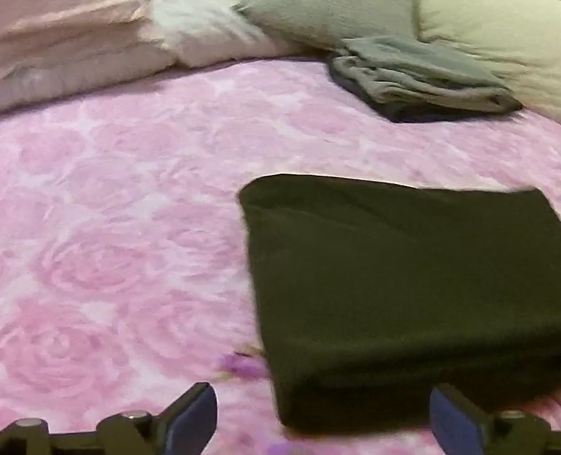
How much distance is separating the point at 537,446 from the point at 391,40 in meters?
0.928

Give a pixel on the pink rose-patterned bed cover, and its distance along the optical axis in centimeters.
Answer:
(15,266), 40.0 centimeters

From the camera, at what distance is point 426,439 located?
0.900 feet

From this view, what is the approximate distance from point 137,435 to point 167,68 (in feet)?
2.975

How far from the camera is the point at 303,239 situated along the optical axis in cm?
39.7

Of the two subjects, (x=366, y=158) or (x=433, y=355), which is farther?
(x=366, y=158)

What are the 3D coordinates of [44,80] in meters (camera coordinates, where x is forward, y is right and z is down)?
(0.692, -0.388, -0.247)

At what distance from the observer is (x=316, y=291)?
0.341 meters

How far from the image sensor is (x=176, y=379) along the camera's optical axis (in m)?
0.307

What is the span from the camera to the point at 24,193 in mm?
508

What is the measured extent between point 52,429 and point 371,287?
0.244 m

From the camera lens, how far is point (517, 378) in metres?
0.300

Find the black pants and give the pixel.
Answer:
(423,292)

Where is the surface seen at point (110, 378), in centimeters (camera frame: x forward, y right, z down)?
(30.3, -11.9, 10.1)

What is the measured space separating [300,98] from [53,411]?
2.205 ft

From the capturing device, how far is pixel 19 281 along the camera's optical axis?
1.259ft

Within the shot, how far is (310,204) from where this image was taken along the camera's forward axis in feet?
1.434

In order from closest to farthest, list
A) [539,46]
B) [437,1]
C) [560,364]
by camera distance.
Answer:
[560,364] → [539,46] → [437,1]

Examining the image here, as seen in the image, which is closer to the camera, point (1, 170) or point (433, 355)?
point (433, 355)
